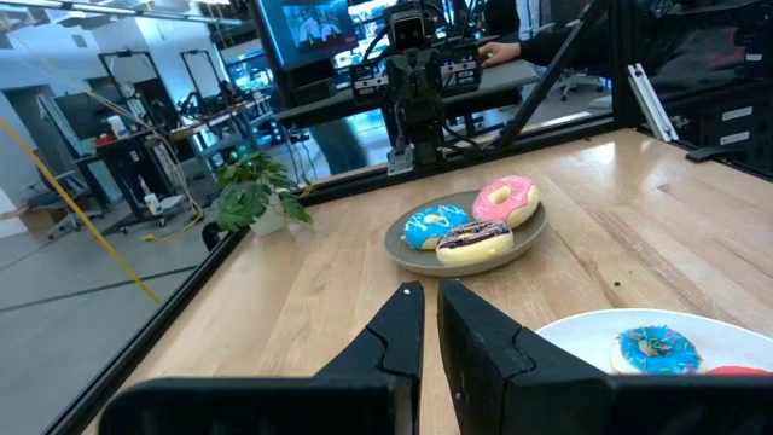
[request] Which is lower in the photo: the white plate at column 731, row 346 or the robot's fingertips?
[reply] the white plate at column 731, row 346
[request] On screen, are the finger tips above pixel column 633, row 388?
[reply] yes
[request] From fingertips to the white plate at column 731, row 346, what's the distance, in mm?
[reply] 244 millimetres
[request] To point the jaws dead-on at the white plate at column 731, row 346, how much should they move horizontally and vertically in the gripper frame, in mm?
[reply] right by 199 millimetres; down by 98 millimetres
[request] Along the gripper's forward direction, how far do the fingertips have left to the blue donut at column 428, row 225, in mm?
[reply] 343 millimetres
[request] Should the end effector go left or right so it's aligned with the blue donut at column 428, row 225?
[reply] right
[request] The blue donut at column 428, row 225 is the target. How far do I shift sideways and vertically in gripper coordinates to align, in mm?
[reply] right by 34 millimetres; down by 109 millimetres
